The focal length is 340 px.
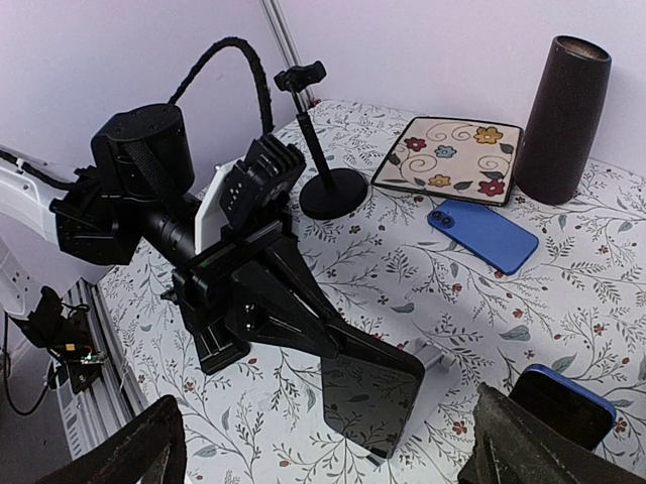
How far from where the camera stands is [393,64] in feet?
2.03

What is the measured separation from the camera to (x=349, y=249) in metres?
0.47

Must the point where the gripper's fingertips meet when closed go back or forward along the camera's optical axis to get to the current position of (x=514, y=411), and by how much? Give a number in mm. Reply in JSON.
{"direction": "back", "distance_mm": 20}

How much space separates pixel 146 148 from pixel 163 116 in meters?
0.03

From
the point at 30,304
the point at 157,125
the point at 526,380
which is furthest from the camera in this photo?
the point at 30,304

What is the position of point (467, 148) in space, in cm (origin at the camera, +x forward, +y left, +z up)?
(52.1, -23.8, 15.1)

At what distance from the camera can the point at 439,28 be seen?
0.49m

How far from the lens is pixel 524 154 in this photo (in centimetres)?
39.1

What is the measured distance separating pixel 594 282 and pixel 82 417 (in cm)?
72.2

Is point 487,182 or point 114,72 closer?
point 487,182

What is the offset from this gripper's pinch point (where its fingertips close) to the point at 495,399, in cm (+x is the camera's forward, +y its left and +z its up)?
(-1.1, -4.7, 0.7)

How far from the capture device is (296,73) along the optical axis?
1.411 feet

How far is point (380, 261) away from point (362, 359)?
0.25 meters

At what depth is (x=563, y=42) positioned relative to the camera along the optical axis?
0.27 meters

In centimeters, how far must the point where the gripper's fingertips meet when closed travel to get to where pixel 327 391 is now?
16.4

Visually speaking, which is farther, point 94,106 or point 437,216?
point 94,106

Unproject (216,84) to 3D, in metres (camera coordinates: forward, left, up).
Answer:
(0.718, 0.250, 0.363)

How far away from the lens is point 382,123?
2.209 ft

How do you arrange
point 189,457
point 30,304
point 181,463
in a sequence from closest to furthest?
point 181,463 → point 189,457 → point 30,304

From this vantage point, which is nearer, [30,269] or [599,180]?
[599,180]

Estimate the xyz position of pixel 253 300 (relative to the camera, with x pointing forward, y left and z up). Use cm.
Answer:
(20.4, 4.3, -3.7)

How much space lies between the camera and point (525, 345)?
0.980 feet

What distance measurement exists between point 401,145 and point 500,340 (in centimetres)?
37.2

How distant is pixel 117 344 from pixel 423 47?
739 mm

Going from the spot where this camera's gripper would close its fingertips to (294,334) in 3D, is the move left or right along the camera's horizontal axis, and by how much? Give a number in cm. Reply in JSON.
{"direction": "left", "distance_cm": 2.0}

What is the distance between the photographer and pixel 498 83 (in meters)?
0.48

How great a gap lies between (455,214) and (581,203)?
191mm
